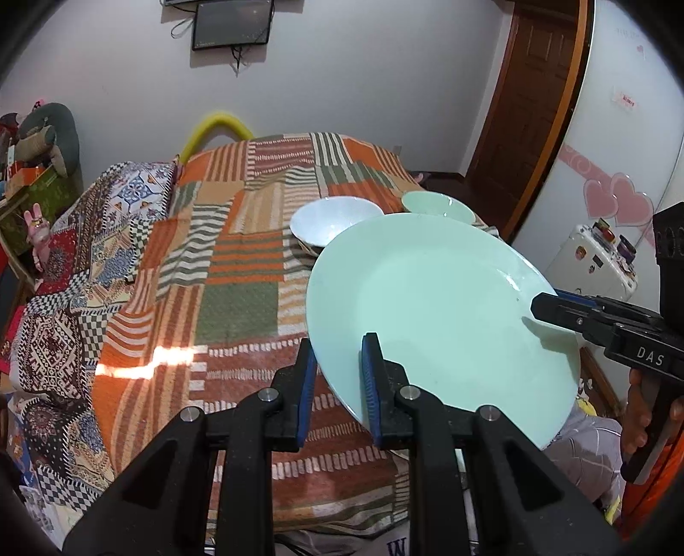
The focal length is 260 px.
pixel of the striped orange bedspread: (240,265)
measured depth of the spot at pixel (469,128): 1.943 metres
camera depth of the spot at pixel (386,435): 0.063 metres
